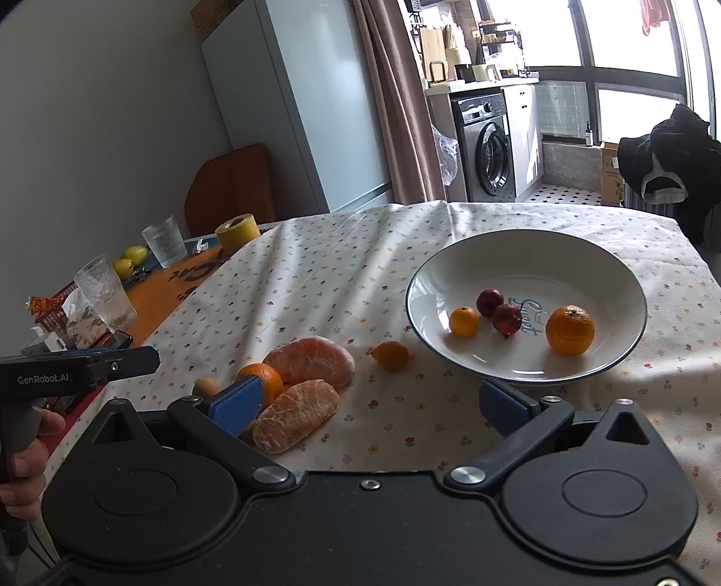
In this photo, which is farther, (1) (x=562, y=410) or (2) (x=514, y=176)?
(2) (x=514, y=176)

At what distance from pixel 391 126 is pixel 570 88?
6.388 feet

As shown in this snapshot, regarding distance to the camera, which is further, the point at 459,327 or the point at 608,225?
the point at 608,225

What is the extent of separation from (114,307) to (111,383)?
0.547 feet

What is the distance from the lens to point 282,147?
3.428 ft

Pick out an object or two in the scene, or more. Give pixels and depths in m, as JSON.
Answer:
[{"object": "white bowl", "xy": [622, 275], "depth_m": 0.235}, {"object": "small yellow-orange fruit", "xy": [464, 322], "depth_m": 0.264}, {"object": "kumquat", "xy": [391, 355], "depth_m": 0.264}]

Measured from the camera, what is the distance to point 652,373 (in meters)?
0.182

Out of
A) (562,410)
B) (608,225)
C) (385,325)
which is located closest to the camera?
(562,410)

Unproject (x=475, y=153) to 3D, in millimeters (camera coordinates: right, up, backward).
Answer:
(551, 752, -1587)

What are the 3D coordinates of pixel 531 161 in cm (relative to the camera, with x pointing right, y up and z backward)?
(120.8, 102.3, -216.6)

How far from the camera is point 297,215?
119.6cm

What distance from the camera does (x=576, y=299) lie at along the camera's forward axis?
0.267 m

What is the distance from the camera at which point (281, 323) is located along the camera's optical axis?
36.0 centimetres

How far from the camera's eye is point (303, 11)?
2.568 feet

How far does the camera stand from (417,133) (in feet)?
3.946

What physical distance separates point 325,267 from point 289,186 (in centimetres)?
80.7

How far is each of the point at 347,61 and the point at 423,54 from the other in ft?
1.965

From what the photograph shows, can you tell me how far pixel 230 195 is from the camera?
1.141 metres
